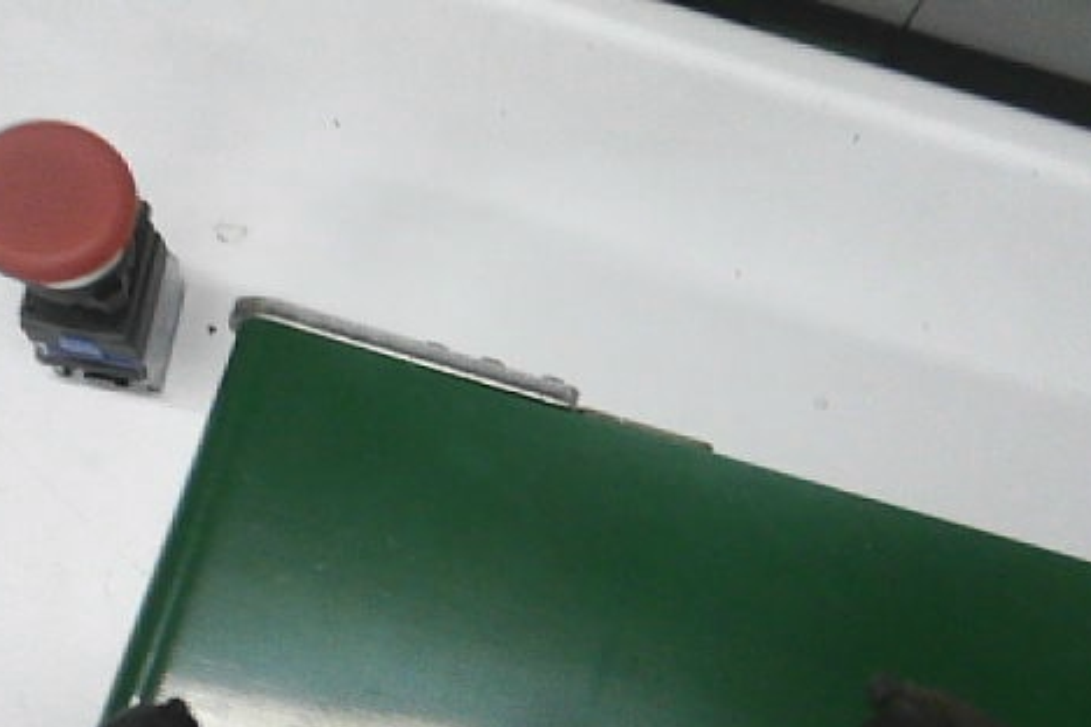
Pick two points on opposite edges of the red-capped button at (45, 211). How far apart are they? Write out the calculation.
Real span ≈ 3.8 cm
Edge pixels: (45, 122), (45, 283)
Span in pixels = 283 − 122 = 161 px
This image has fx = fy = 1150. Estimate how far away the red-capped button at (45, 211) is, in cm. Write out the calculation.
Distance = focal length × real span ÷ span in pixels = 1150 × 3.8 ÷ 161 = 27.1 cm
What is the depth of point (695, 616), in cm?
25.6
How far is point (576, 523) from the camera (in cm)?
25.8
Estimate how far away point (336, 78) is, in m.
0.35
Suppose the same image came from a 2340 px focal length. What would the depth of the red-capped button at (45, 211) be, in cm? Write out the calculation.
Distance = focal length × real span ÷ span in pixels = 2340 × 3.8 ÷ 161 = 55.2 cm
